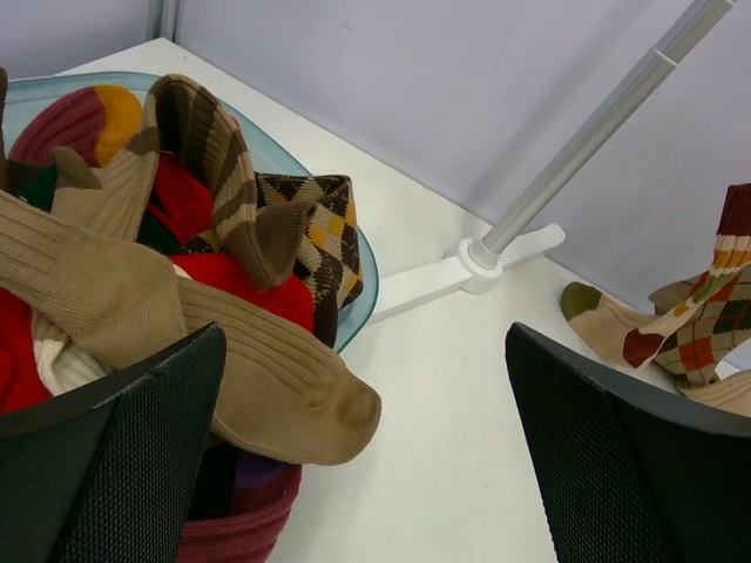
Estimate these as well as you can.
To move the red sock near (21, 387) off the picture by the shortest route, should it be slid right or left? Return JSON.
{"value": "left"}

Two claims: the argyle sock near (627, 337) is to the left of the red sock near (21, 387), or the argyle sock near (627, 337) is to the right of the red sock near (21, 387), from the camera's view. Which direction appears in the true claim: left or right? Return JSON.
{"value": "right"}

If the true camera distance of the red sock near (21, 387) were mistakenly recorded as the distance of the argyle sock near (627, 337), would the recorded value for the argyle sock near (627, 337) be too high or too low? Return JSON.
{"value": "too low"}

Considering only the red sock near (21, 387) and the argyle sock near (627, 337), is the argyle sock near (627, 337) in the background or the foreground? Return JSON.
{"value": "the background"}

